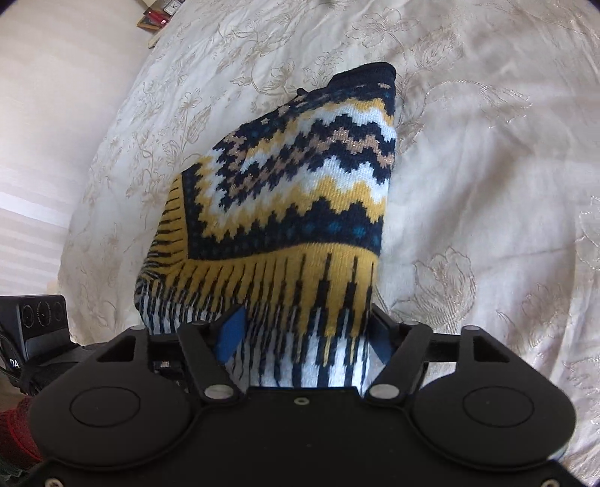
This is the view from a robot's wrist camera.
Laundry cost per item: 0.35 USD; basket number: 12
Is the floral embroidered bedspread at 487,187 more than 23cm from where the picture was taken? no
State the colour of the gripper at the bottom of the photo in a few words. Mostly black
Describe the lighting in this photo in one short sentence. The scene is lit by soft, fairly even light.
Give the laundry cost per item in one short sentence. The laundry cost per item is 0.35 USD.
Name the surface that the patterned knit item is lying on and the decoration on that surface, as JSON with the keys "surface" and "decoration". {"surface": "pale fabric cover", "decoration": "embroidered flowers"}
